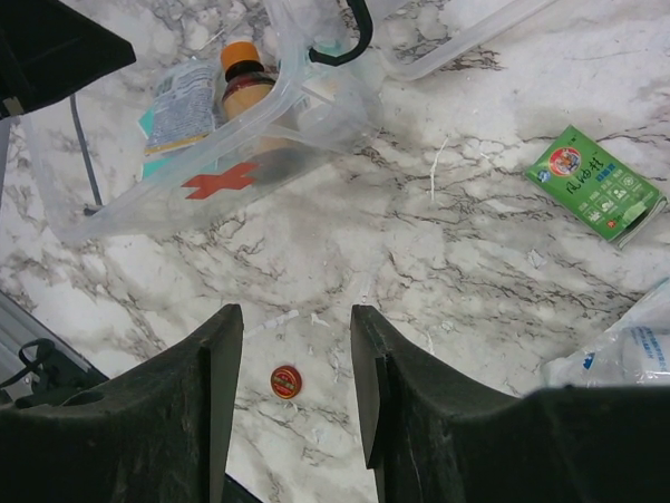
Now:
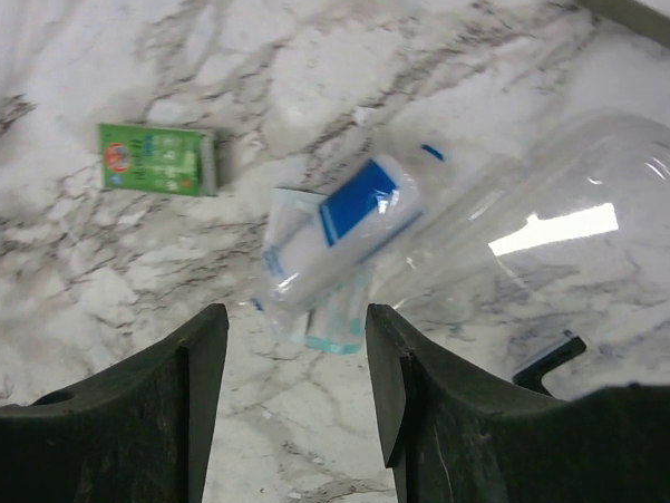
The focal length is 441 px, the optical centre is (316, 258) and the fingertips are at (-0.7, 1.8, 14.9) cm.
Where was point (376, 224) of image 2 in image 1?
out of view
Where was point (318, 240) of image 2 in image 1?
out of view
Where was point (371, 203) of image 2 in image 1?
out of view
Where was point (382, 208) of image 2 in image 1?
out of view
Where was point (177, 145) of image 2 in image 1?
[634, 190]
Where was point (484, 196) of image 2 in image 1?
out of view
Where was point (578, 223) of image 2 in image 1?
out of view
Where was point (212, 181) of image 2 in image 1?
[631, 236]
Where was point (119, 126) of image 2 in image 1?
[588, 139]
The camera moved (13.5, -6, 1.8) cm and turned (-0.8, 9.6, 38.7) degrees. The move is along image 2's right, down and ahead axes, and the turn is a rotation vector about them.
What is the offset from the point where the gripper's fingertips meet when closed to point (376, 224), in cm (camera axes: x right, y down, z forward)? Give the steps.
In image 1: out of view, so can't triangulate
Depth by eye ≈ 19.4 cm
Right of the camera = (x - centre x) · depth / focal length = (376 - 316) · 19.4 / 441 = 2.6 cm
Down from the camera = (y - centre y) · depth / focal length = (224 - 258) · 19.4 / 441 = -1.5 cm
From the fingertips = (right, down, depth) - fingertips = (2.6, -1.5, 19.4) - (-0.7, 1.8, 14.9) = (3.3, -3.3, 4.5) cm
Between the fingers? no
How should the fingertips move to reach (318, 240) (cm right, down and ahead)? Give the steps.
In image 1: out of view, so can't triangulate
Depth by eye ≈ 20.0 cm
Right of the camera = (x - centre x) · depth / focal length = (318 - 316) · 20.0 / 441 = 0.1 cm
Down from the camera = (y - centre y) · depth / focal length = (240 - 258) · 20.0 / 441 = -0.8 cm
From the fingertips = (right, down, depth) - fingertips = (0.1, -0.8, 20.0) - (-0.7, 1.8, 14.9) = (0.8, -2.6, 5.1) cm
Between the fingers? no
